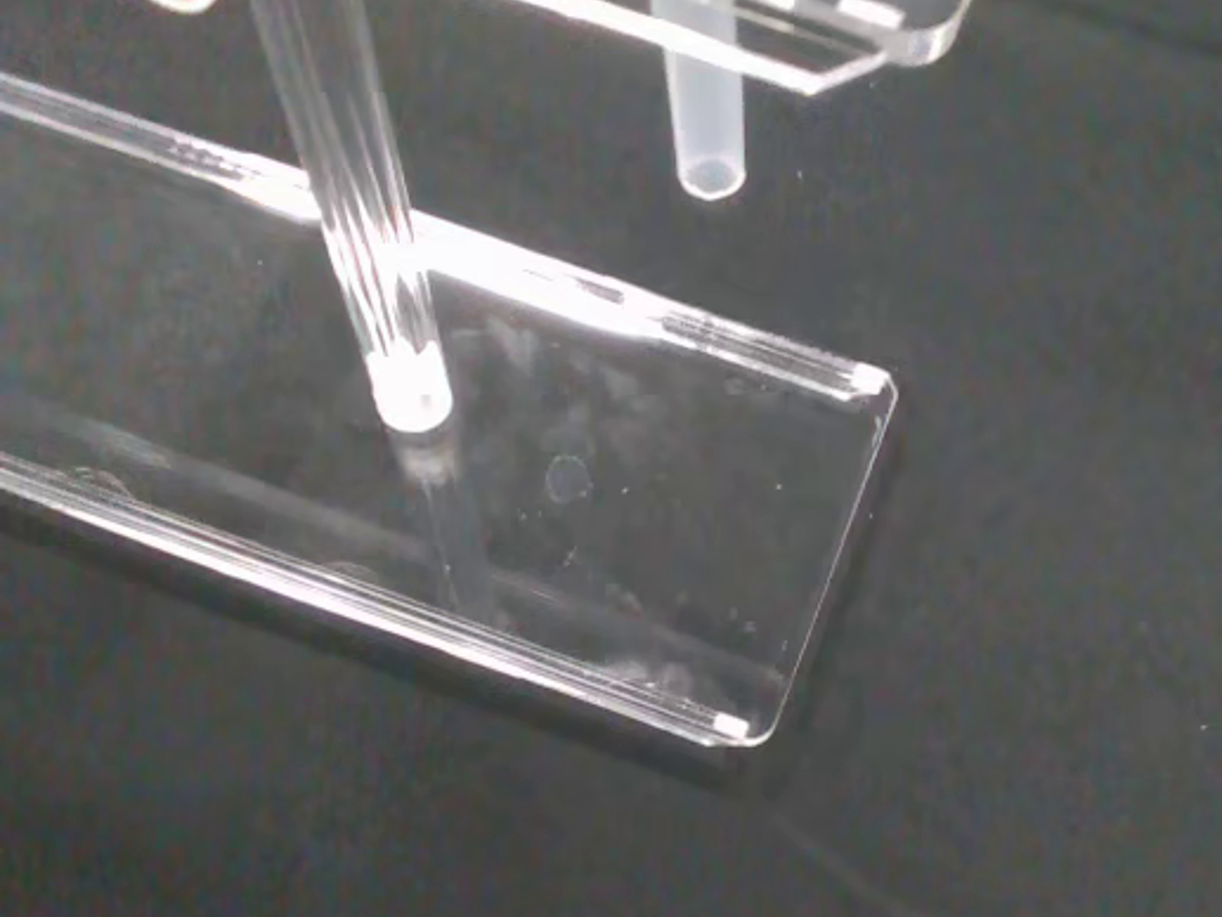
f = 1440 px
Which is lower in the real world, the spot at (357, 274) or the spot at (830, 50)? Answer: The spot at (357, 274) is lower.
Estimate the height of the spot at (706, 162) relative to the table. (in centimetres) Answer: Its height is 12.0 cm.
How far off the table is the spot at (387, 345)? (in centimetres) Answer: Its height is 3.6 cm.
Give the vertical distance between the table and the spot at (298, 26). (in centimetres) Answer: It's 12.1 cm up.
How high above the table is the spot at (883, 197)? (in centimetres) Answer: Its height is 0.0 cm.
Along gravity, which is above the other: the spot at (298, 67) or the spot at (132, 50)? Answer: It's the spot at (298, 67).
